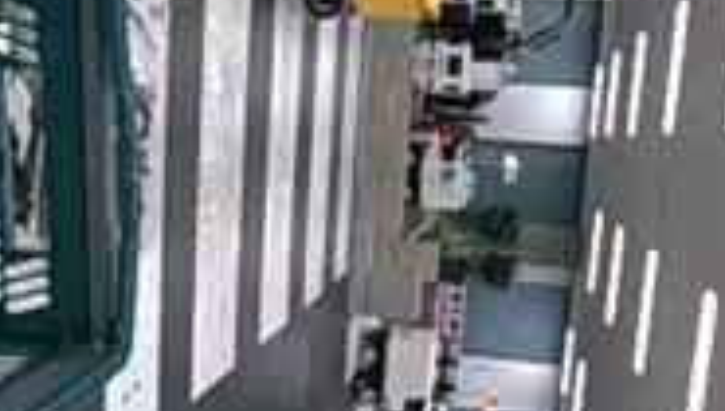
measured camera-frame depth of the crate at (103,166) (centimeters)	39.1
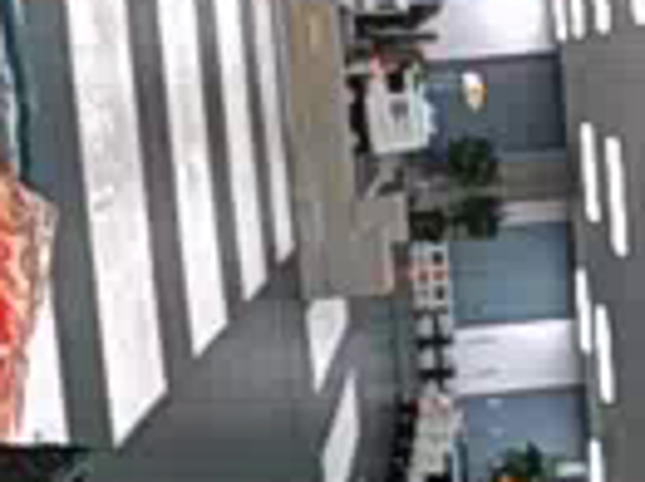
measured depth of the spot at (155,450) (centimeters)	370.4
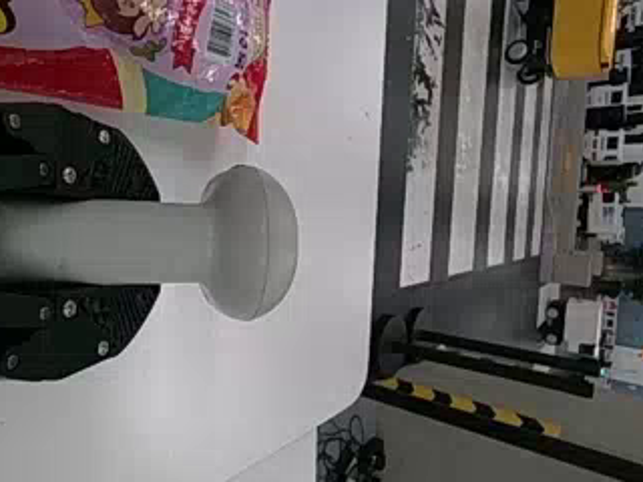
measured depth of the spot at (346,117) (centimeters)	43.4
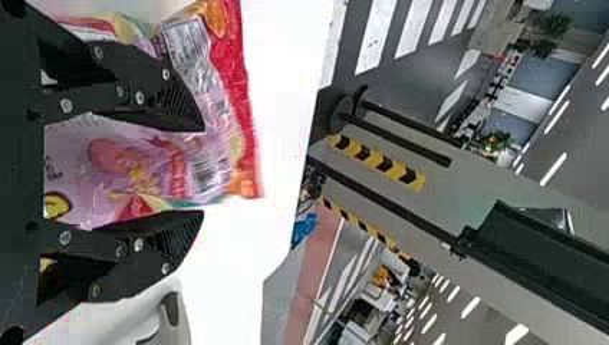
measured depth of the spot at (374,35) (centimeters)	227.7
